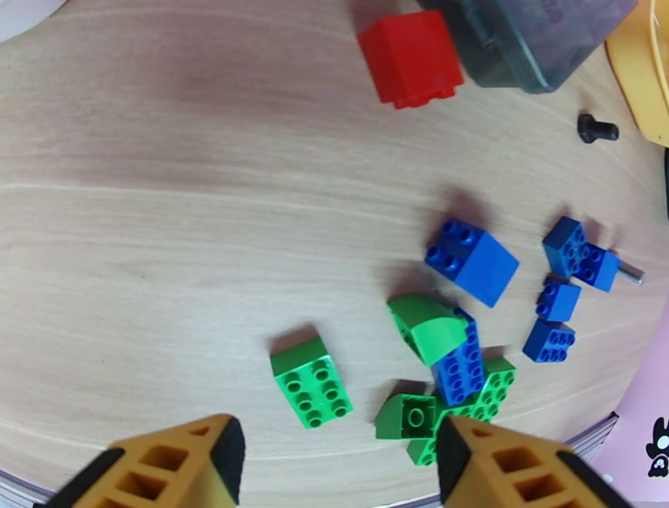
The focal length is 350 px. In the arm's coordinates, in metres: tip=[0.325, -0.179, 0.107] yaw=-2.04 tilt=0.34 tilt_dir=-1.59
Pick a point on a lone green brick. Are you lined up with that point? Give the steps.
Lone green brick: at (312, 381)
Where the gripper would land: (282, 294)
Offset right in the image ≈ 0.011 m
Offset up in the image ≈ -0.045 m
Image right, in the arm's axes = (cos(yaw), sin(yaw)) = (cos(-2.04), sin(-2.04)) = (-0.452, -0.892)
Image up, in the arm's axes = (-sin(yaw), cos(yaw)) = (0.892, -0.452)
Move = offset right × image right + offset up × image up = 0.011 × (-0.452, -0.892) + (-0.045) × (0.892, -0.452) = (-0.045, 0.011) m
Target = tip + move = (0.325, -0.179) + (-0.045, 0.011) = (0.280, -0.168) m
Distance to move = √((-0.045)² + 0.011²) = 0.046 m
Lined up (within 0.02 m)? 0.046 ≥ 0.02, so no
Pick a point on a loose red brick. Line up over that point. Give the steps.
Loose red brick: at (412, 57)
Where the gripper would land: (282, 294)
Offset right in the image ≈ 0.050 m
Offset up in the image ≈ 0.115 m
Image right, in the arm's axes = (cos(yaw), sin(yaw)) = (cos(-2.04), sin(-2.04)) = (-0.452, -0.892)
Image up, in the arm's axes = (-sin(yaw), cos(yaw)) = (0.892, -0.452)
Move = offset right × image right + offset up × image up = 0.050 × (-0.452, -0.892) + 0.115 × (0.892, -0.452) = (0.080, -0.097) m
Target = tip + move = (0.325, -0.179) + (0.080, -0.097) = (0.405, -0.276) m
Distance to move = √(0.080² + (-0.097)²) = 0.126 m
Lined up to begin with (within 0.02 m)? 0.126 ≥ 0.02, so no
